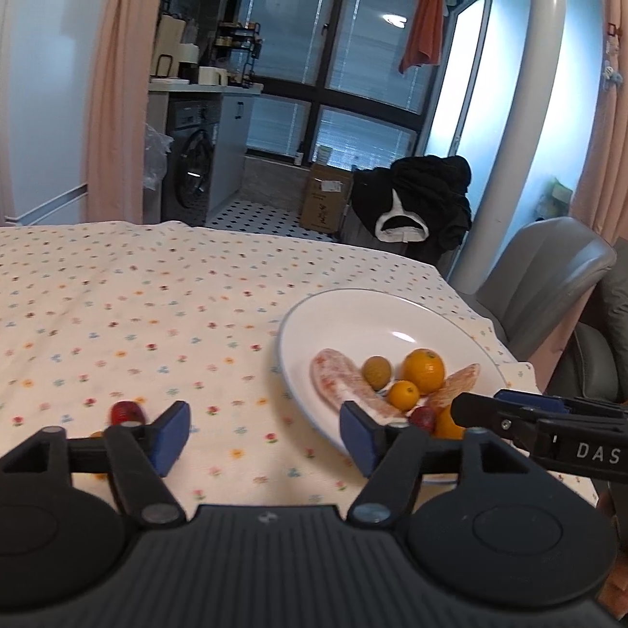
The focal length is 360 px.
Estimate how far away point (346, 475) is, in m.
0.219
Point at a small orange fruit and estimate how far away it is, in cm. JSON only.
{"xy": [421, 367], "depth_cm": 27.2}
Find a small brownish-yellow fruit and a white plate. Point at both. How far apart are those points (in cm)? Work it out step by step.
Small brownish-yellow fruit: pixel (376, 369), depth ~ 27.4 cm
White plate: pixel (362, 323), depth ~ 32.8 cm
Difference in the image plane ~ 3.6 cm
Depth difference = 32.8 - 27.4 = 5.4 cm
Total distance = sqrt(difference in the image plane**2 + depth difference**2) = sqrt(3.6**2 + 5.4**2) = 6.5 cm
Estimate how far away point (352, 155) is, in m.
2.490
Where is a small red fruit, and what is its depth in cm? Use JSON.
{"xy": [123, 410], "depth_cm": 20.7}
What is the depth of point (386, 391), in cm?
28.3
